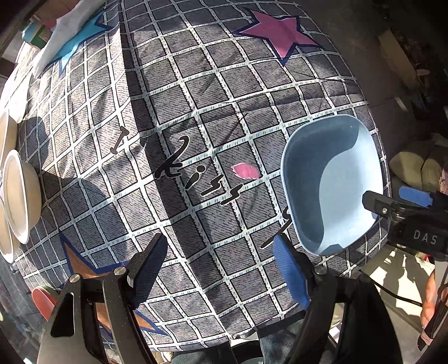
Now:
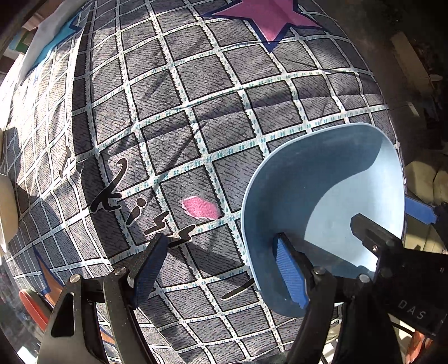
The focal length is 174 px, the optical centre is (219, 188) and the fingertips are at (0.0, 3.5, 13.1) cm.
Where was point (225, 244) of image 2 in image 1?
[263, 198]
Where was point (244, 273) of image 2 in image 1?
[277, 222]
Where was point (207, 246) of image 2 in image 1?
[251, 200]
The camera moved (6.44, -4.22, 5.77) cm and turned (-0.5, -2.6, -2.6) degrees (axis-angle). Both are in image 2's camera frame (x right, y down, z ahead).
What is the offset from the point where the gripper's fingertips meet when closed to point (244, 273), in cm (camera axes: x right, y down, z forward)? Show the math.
Match in image 1: (277, 222)
Lens distortion: too large to triangulate
Estimated depth ≈ 13.8 cm
Right of the camera ≈ 2.2 cm
Down from the camera ≈ 7.4 cm
Offset = (right, down, depth) - fingertips = (2.2, 7.4, 13.8) - (0.0, 3.5, 13.1) = (2.2, 3.9, 0.7) cm
Is that point where the fingertips would close? no
